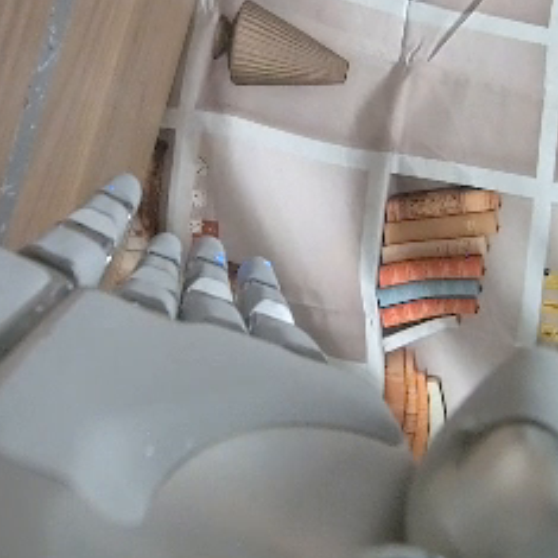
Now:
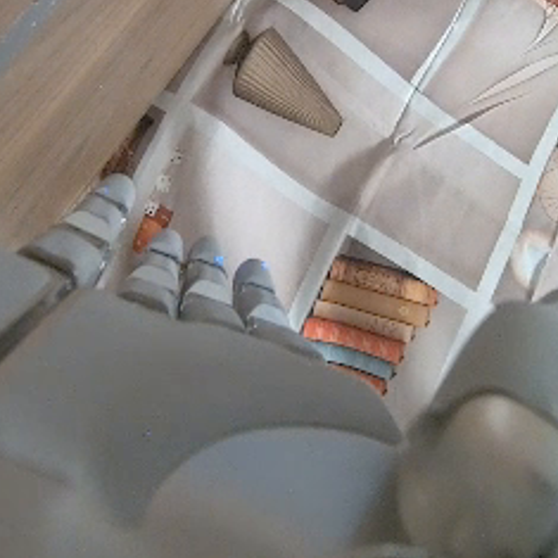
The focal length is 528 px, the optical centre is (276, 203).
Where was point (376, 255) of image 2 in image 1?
[425, 181]
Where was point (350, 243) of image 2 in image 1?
[396, 180]
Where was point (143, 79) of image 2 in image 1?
[145, 109]
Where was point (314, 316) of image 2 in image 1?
[385, 264]
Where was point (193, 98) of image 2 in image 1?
[196, 104]
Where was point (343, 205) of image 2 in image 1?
[376, 146]
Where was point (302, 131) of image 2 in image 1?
[312, 90]
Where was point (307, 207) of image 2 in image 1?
[342, 162]
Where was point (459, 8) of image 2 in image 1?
out of view
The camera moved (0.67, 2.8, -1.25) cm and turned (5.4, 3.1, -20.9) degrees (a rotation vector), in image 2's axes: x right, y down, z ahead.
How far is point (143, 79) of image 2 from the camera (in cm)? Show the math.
Same point in image 1: (145, 109)
Lens distortion: small, but non-square pixels can throw off triangulation
Depth ≈ 44.2 cm
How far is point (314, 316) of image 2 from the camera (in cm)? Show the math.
Same point in image 1: (385, 264)
Lens distortion: small, but non-square pixels can throw off triangulation
Depth ≈ 53.3 cm
